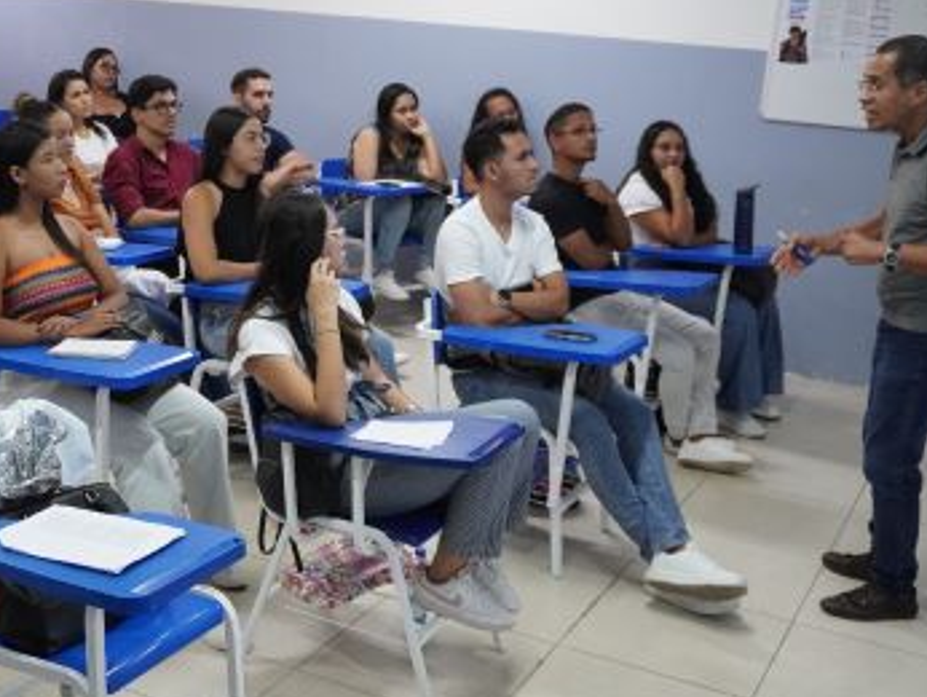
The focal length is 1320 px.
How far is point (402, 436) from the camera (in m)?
2.822
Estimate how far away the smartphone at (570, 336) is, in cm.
354.2
